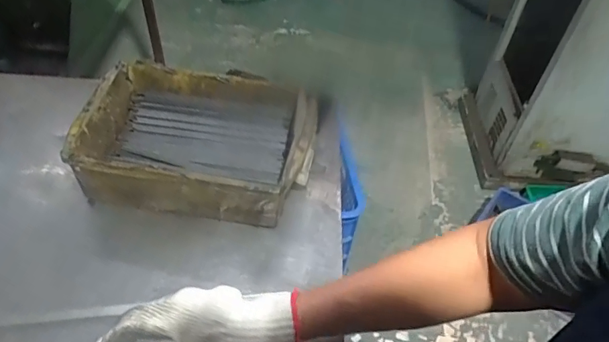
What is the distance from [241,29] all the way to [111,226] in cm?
178.1

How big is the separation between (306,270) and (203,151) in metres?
0.200

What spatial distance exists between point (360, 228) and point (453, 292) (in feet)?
3.163

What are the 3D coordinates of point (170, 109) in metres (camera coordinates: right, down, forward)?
(-0.175, -0.080, 0.601)

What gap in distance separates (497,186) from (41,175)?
1.273 meters

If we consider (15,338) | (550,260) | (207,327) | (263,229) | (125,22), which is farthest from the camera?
(125,22)

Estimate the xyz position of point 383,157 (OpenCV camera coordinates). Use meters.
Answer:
(0.267, -0.044, 1.557)

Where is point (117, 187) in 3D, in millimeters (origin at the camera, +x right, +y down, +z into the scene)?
(-199, 17, 493)

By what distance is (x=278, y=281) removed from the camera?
0.490 metres

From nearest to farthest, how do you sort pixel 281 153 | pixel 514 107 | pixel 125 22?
pixel 281 153 → pixel 514 107 → pixel 125 22

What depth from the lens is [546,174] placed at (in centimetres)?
140.2

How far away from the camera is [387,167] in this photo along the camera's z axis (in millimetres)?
1543

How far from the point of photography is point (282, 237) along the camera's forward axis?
52.1 cm

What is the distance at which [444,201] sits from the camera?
146.9cm

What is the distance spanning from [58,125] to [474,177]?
1.219 metres

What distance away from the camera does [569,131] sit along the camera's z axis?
4.160 feet

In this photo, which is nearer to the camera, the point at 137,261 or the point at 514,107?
the point at 137,261

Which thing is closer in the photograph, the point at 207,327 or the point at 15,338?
the point at 207,327

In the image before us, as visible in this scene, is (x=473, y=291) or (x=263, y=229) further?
(x=263, y=229)

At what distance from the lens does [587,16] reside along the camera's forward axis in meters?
0.948

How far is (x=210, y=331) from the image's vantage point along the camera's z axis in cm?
36.7

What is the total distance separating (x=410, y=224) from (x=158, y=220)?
1.024m

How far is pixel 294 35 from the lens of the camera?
2.167 meters
